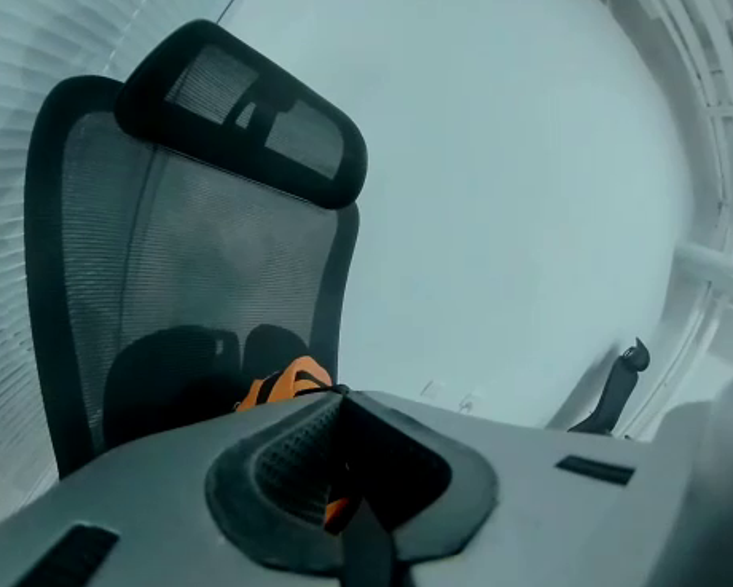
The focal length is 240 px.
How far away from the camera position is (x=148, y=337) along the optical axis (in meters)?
0.204

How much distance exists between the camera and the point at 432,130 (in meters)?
0.599

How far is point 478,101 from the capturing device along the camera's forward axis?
587 mm

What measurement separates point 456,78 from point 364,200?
1.607 ft

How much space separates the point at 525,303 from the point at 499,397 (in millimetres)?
474

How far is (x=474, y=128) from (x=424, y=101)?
0.176 meters

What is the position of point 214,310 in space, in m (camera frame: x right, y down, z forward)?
(-0.194, 0.025, 0.274)

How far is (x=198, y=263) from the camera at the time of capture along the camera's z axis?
25.7 cm

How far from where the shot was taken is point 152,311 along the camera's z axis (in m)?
0.209

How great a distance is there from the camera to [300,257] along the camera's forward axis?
0.399m

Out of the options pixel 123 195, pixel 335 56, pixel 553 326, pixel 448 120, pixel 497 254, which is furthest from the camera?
pixel 553 326

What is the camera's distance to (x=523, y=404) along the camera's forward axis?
3.639ft

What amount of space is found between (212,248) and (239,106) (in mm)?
193

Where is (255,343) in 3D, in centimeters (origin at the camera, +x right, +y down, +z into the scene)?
(-15.7, 7.4, 32.1)

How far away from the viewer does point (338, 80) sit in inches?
19.70

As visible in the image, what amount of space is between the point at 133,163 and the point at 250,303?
0.235 metres

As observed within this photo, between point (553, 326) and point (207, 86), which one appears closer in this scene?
point (207, 86)

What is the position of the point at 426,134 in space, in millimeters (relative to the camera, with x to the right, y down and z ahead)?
(181, -450, 601)

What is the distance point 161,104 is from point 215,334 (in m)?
0.279

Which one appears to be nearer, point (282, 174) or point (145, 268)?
point (145, 268)

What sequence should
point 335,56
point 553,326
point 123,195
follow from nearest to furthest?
point 123,195
point 335,56
point 553,326

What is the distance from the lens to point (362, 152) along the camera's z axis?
1.195ft
